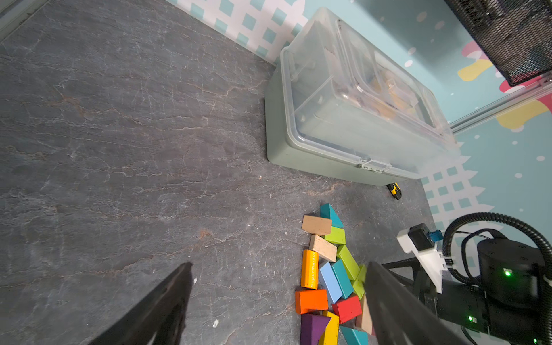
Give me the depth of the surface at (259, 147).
About 0.413 m.
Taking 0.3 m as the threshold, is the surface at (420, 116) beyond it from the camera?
Yes
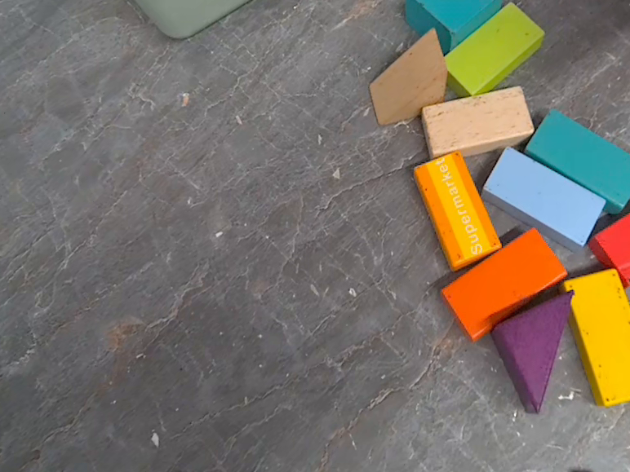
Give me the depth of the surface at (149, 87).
About 0.366 m.
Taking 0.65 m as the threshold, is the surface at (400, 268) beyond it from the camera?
No
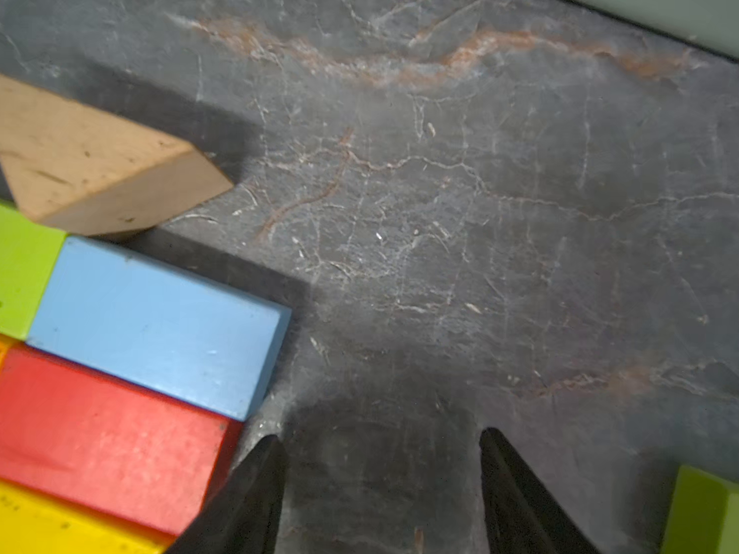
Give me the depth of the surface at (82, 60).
About 0.108 m.
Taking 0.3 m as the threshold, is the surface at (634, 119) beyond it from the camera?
No
